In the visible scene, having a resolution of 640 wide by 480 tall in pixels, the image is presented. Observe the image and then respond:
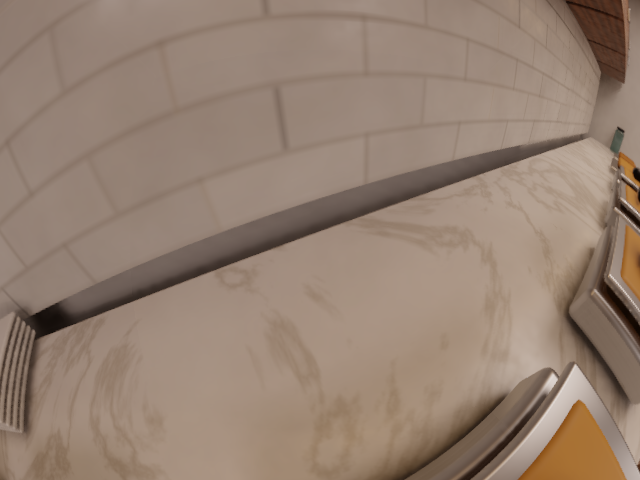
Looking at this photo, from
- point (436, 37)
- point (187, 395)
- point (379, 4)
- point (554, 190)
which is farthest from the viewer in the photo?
point (554, 190)

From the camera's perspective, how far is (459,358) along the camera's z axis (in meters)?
0.245

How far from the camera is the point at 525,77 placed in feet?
1.558

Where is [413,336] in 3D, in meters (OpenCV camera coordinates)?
(0.120, 0.124, 0.278)

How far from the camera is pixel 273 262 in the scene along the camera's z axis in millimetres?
392

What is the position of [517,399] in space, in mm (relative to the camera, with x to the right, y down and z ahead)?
(190, 154, 141)

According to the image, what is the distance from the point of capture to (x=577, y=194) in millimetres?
487

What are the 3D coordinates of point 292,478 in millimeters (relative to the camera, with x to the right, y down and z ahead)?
(-29, 248, 164)

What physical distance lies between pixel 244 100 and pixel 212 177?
0.128 meters

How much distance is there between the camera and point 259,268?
385 millimetres

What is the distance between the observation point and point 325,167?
1.396ft

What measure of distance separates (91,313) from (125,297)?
0.520 ft

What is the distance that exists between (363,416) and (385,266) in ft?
0.731

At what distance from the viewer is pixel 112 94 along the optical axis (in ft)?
0.642

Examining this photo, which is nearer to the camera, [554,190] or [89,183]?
[89,183]

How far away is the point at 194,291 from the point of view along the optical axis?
356 mm

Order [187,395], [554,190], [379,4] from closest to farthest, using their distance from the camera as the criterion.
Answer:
[187,395]
[379,4]
[554,190]

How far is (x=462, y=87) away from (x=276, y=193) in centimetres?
49.8

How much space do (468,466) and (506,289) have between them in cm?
28.8

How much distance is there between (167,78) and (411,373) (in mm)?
483

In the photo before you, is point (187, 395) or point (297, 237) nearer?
point (187, 395)

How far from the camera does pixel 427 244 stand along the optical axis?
393mm

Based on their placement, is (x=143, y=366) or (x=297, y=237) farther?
(x=297, y=237)
